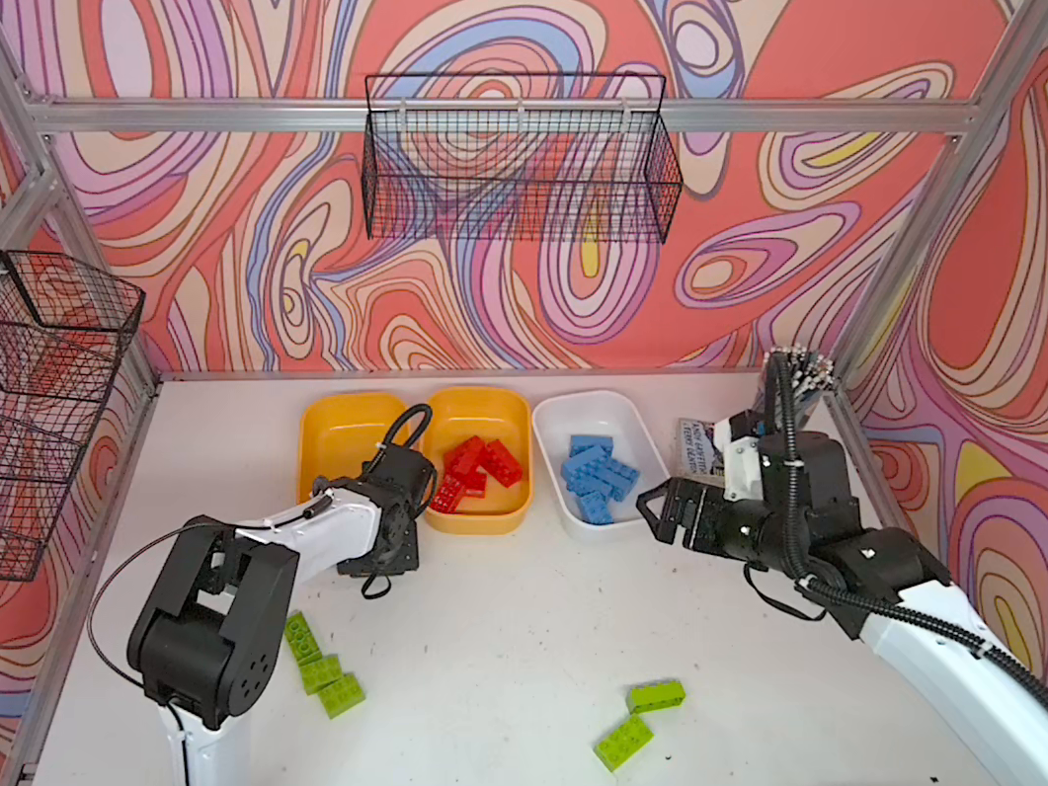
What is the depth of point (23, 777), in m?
0.842
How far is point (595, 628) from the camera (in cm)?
94.4
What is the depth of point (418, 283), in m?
1.163
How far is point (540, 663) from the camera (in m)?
0.922
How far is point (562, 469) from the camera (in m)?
1.046
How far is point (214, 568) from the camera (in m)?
0.574
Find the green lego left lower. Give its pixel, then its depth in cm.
(344, 695), 86.8 cm
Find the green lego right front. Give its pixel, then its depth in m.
(621, 746), 0.833 m
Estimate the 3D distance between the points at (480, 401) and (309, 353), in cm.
33.4
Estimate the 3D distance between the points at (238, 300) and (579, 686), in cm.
79.0
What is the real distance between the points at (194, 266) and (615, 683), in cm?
86.7
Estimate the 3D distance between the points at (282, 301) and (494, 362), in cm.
37.6
